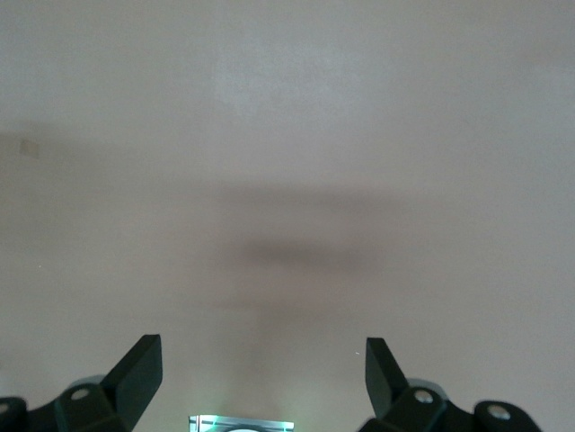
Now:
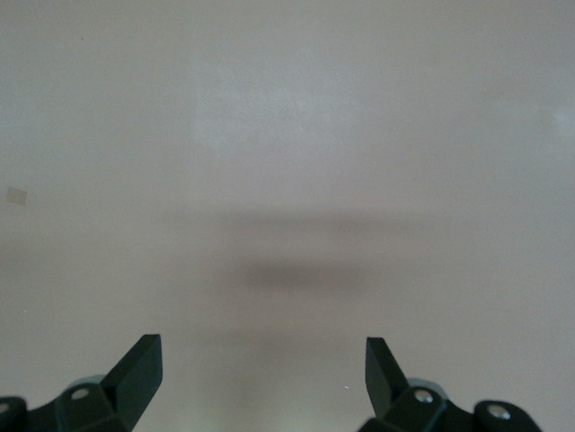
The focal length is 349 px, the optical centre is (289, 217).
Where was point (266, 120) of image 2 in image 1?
[290, 77]
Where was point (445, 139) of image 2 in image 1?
[477, 105]
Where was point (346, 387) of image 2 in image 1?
[357, 353]
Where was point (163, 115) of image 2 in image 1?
[183, 68]
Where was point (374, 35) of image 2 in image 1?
out of view
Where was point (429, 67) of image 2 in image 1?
[467, 24]
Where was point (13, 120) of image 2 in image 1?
[24, 66]
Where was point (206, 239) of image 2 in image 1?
[223, 200]
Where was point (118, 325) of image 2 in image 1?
[132, 283]
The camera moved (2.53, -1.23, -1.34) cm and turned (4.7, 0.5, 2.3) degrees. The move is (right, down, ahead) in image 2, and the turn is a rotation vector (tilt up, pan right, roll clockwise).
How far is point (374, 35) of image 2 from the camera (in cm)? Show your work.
In image 1: out of view, so can't triangulate
Estimated depth ≈ 50.3 cm
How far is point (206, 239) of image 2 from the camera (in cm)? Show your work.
In image 1: (223, 200)
Lens distortion: small
With the camera's turn undone = (223, 200) rotated by (-4.7, -0.5, -2.3) degrees = (220, 231)
Shift in x = 220 - 206 = 14 px
Pixels from centre = 220 - 289 = -69 px
Depth = (focal length × move right - pixels from centre × move ahead) / shift = (349 × 2.53 - (-69) × (-1.34)) / 14 = (882.97 - 92.46) / 14 = 790.51 / 14 = 56.5 cm
